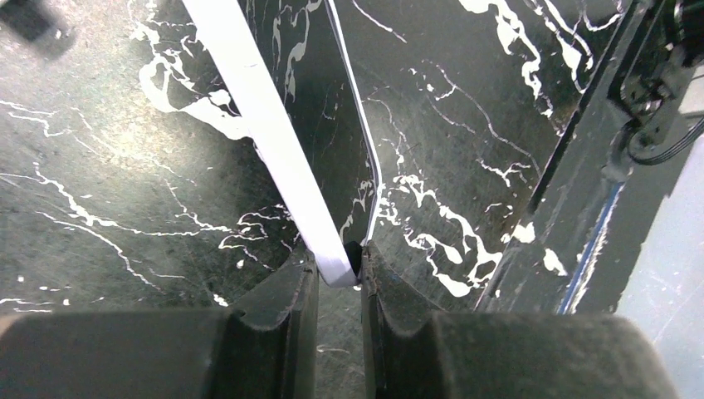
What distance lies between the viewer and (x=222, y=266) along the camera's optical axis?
15.9 centimetres

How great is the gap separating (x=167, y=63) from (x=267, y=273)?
0.10m

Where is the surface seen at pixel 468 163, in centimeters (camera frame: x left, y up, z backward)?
(-7.3, 2.4, -21.4)

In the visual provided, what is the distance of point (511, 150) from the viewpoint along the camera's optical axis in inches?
8.95

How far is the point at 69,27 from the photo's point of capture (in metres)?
0.13

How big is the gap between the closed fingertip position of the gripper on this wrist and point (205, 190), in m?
0.06

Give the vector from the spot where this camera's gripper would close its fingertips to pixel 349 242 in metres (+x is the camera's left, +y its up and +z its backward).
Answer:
(-0.004, 0.003, 0.018)

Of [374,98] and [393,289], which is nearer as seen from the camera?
[393,289]

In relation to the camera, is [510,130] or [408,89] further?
[510,130]

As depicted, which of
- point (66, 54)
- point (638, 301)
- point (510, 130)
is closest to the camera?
point (66, 54)

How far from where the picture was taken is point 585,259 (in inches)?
10.35

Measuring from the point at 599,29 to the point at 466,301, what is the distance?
0.720 feet

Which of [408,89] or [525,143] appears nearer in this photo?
[408,89]

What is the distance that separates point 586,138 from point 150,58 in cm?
27.9

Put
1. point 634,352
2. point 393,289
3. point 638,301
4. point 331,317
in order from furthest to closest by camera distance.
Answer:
1. point 638,301
2. point 331,317
3. point 393,289
4. point 634,352

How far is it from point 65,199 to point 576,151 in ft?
0.98

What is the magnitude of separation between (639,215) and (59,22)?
0.39m

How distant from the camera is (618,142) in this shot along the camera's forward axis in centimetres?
27.4

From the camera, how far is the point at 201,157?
154 mm

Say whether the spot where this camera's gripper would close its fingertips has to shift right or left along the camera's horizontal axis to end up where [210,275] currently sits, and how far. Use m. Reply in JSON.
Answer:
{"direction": "left", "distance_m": 0.057}

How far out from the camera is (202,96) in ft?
0.50

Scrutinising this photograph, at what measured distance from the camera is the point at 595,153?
0.26 metres

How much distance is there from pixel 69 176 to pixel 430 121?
17.0 cm

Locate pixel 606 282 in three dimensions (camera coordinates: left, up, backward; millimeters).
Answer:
(-200, -61, -272)

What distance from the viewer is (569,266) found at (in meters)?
0.26

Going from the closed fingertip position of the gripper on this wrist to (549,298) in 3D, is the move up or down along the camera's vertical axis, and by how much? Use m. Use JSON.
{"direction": "down", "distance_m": 0.049}

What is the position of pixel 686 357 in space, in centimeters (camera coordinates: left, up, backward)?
(-31.4, -14.2, -32.8)
